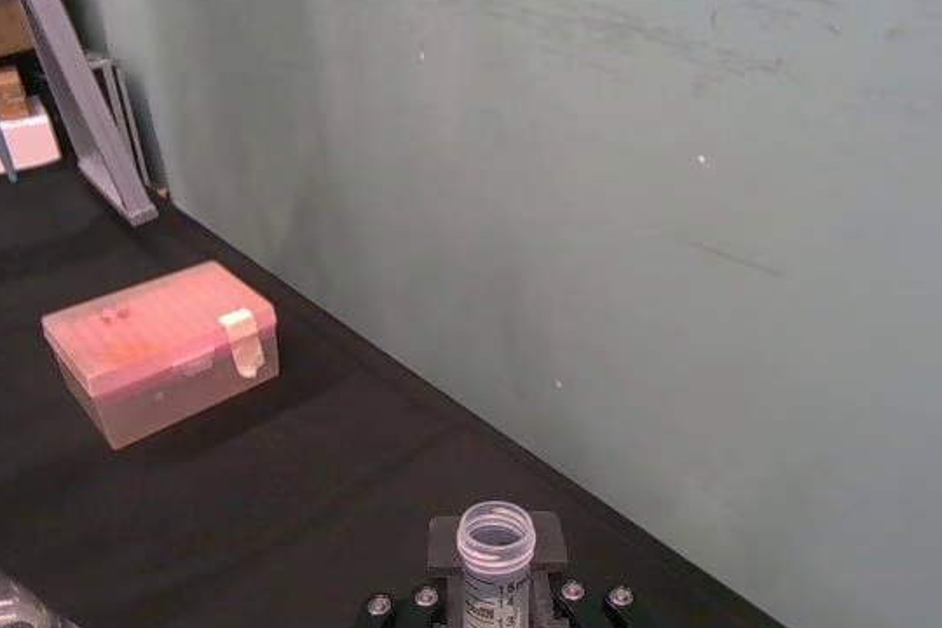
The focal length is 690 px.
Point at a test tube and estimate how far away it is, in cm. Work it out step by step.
Pixel: (494, 560)
Edge pixels: (464, 588), (527, 588)
Apparent span = 527 - 464 = 63 px
Real span ≈ 1.3 cm
Distance = focal length × real span / apparent span = 690 × 1.3 / 63 = 14.2 cm
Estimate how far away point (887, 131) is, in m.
0.52
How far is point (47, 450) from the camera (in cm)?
39.8
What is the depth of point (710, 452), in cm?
75.4
